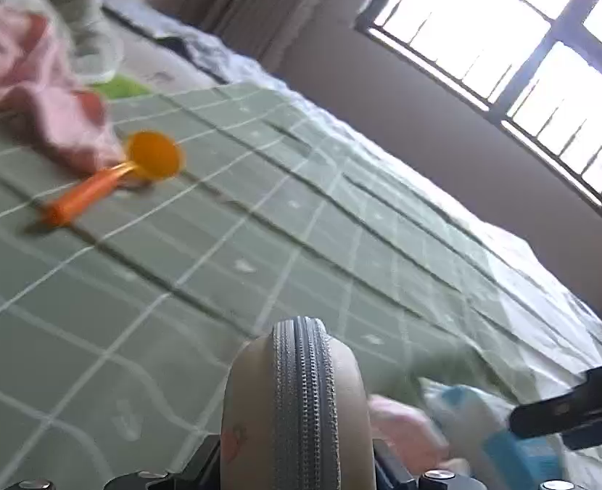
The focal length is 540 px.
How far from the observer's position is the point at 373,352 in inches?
14.06

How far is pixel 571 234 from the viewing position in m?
2.160

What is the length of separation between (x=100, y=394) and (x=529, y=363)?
1.788 feet

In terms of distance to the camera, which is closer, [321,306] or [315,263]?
[321,306]

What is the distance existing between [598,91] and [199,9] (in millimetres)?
1716

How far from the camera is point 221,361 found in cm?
26.5

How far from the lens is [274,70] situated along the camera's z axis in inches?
83.54

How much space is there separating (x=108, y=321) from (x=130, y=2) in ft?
4.015

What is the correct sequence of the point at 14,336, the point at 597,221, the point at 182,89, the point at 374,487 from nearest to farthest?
the point at 374,487
the point at 14,336
the point at 182,89
the point at 597,221

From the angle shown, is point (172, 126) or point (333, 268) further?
point (172, 126)

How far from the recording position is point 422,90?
215.0 cm

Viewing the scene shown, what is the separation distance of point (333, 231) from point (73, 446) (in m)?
0.414

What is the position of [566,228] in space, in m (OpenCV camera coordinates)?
(1.149, -0.101, 2.163)

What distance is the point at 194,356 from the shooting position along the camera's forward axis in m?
0.256

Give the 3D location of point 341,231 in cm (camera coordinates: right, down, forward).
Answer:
(4.3, -1.5, 58.0)

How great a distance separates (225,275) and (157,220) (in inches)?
2.51

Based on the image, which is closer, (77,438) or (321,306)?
(77,438)

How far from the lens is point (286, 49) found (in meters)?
2.160

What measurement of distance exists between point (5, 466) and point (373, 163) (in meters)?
0.934

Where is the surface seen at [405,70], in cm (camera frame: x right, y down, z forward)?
(42.4, -72.9, 213.8)

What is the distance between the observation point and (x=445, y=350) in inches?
17.00

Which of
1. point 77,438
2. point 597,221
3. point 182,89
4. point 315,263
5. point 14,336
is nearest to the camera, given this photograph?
point 77,438

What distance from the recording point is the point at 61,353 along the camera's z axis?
0.675 ft
